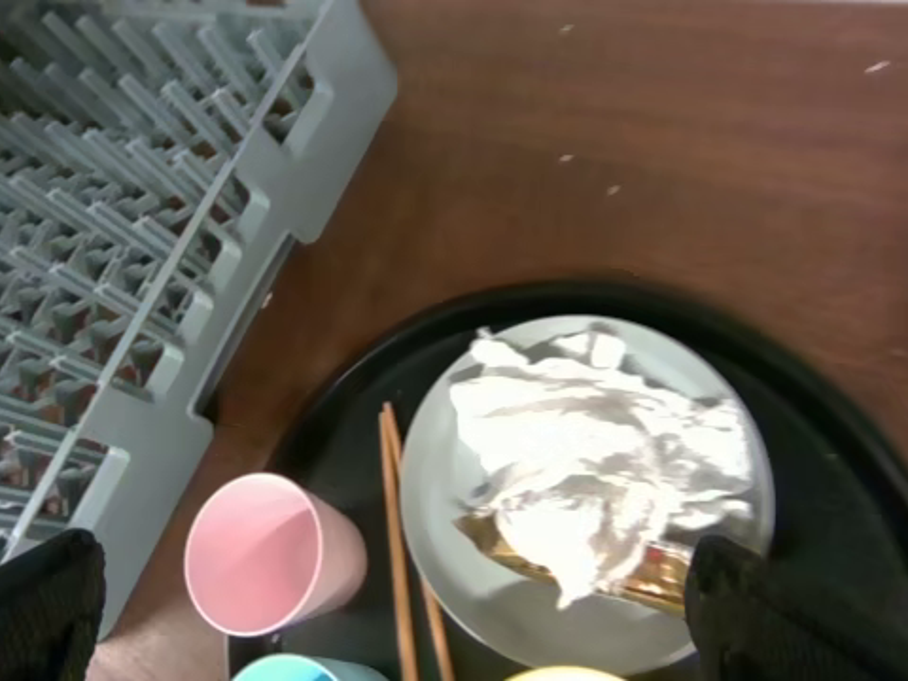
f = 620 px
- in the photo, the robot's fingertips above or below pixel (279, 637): above
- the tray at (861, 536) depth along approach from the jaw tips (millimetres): 149
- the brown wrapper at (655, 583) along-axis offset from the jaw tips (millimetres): 133
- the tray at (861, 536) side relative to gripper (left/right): right
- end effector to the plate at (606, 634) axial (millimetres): 144
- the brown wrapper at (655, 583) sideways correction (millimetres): 118 to the right
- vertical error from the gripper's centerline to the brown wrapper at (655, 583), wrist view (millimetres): 143 down
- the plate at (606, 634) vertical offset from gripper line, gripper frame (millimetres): 188 down
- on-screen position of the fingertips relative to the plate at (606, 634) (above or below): above
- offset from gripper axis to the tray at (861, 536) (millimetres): 218 to the right, 130 down
